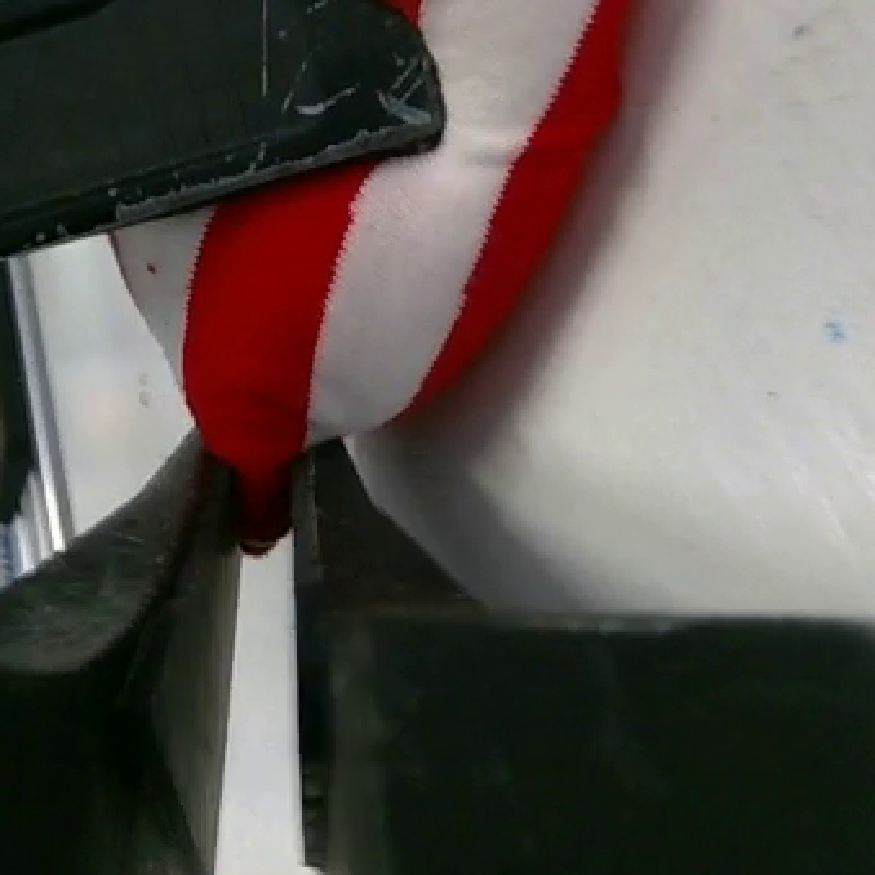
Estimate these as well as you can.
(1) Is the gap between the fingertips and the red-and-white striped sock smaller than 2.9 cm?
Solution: No
